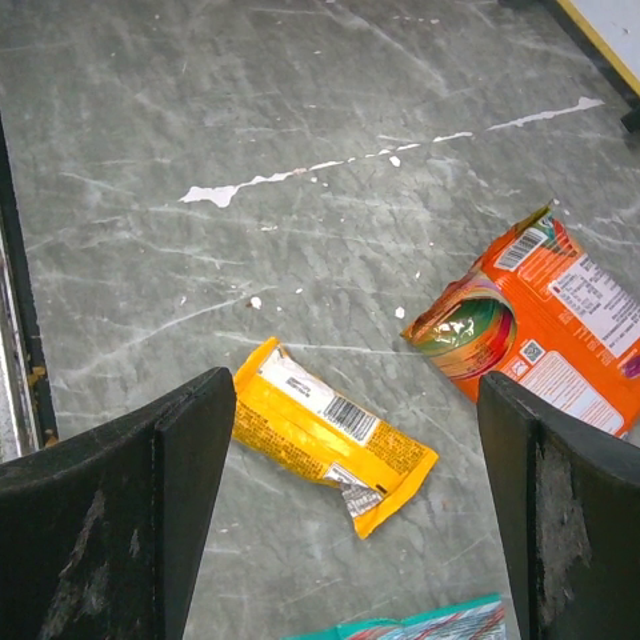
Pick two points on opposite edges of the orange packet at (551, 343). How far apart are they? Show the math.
True span ≈ 13.7 cm
Endpoints: (472, 268), (634, 422)
Apparent span = √((634 - 472)² + (422 - 268)²) = 224 px
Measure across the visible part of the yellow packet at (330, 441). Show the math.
True span ≈ 12.7 cm
Endpoints: (239, 369), (405, 500)
Apparent span = √((405 - 239)² + (500 - 369)²) = 211 px
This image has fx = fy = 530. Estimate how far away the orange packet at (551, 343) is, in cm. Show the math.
Distance = focal length × true span / apparent span = 530 × 13.7 / 224 = 32.4 cm
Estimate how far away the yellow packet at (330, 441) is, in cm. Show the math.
Distance = focal length × true span / apparent span = 530 × 12.7 / 211 = 31.9 cm
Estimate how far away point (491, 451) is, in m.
0.14
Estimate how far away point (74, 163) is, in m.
0.35
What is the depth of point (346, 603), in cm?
30.7
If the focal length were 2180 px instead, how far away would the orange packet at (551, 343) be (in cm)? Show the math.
Distance = focal length × true span / apparent span = 2180 × 13.7 / 224 = 133.3 cm
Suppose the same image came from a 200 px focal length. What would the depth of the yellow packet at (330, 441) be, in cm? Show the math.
Distance = focal length × true span / apparent span = 200 × 12.7 / 211 = 12.0 cm
